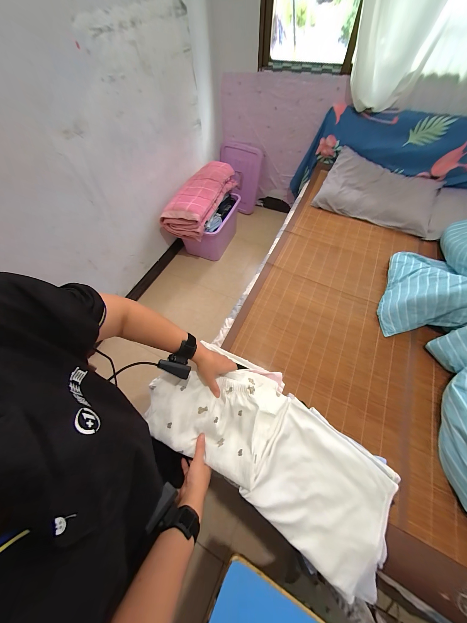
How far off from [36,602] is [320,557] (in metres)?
0.498

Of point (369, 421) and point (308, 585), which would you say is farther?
point (369, 421)

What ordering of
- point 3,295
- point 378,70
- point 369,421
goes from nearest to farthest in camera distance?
1. point 3,295
2. point 369,421
3. point 378,70

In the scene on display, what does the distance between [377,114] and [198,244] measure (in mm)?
1353

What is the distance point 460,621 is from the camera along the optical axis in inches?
21.66

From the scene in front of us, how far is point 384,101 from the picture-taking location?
1166 millimetres

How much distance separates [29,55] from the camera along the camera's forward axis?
753mm

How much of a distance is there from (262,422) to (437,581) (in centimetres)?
70.9

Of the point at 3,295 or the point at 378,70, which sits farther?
the point at 378,70

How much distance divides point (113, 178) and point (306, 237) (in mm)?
1165

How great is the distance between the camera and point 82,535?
0.154 m

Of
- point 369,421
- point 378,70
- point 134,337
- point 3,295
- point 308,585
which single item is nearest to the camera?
point 3,295

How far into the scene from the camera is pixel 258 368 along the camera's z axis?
60.6 cm

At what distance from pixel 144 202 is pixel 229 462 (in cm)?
147.6

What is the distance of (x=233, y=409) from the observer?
0.471 metres

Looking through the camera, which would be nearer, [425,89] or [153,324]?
[153,324]

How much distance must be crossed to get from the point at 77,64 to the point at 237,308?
3.779 feet

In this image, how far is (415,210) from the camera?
1243 millimetres

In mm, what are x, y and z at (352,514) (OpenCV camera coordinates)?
(244, 416, 425)

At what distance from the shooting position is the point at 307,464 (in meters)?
0.462

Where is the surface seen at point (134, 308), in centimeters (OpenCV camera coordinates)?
(-18.2, -0.5, 37.9)

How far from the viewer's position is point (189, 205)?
1.337 meters

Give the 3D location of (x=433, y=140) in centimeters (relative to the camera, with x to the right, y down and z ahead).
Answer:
(114.9, -98.1, 118.7)
